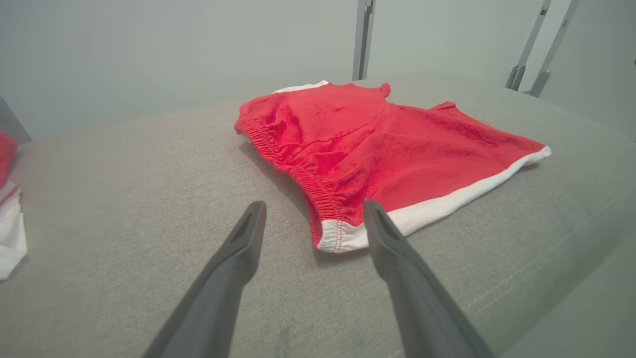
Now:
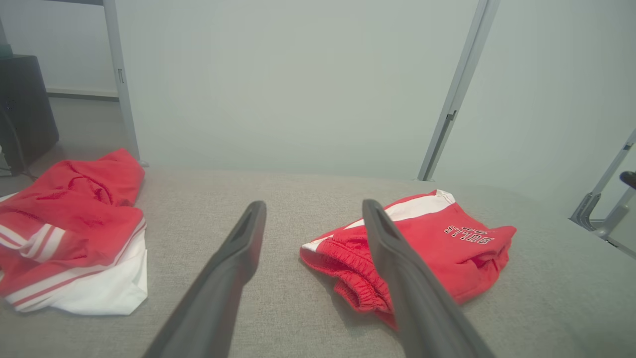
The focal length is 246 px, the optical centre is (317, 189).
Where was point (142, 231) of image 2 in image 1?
[15, 197]
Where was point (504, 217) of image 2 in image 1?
[429, 90]
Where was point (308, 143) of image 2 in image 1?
[223, 73]
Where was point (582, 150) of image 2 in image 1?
[504, 22]
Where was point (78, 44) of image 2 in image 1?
out of view
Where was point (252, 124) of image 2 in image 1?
[147, 65]
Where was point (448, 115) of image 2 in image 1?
[367, 8]
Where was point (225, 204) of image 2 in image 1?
[117, 147]
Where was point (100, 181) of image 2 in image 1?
out of view
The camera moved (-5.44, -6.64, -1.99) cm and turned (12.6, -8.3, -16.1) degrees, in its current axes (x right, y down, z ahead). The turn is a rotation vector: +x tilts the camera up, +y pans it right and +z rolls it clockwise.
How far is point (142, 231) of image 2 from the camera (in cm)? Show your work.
In image 1: (15, 197)
Lens distortion: too large to triangulate
Depth ~ 28.2 cm
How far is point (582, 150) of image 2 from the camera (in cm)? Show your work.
In image 1: (504, 22)
Lens distortion: too large to triangulate
Depth ~ 99.0 cm
